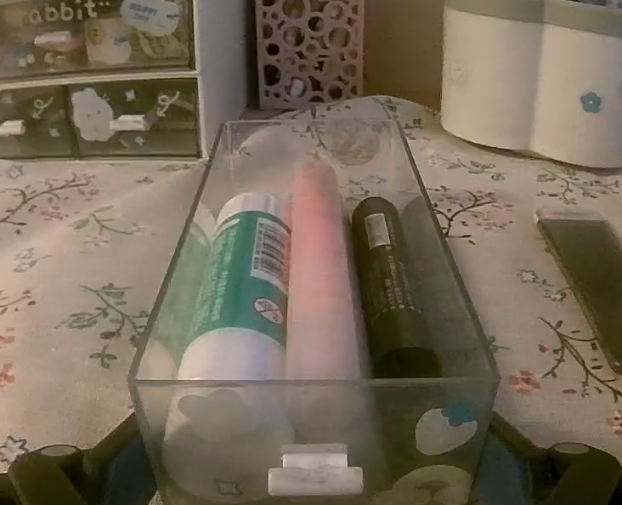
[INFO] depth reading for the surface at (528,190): 29.8cm
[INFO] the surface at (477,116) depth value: 33.2cm
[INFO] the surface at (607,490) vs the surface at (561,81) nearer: The surface at (607,490)
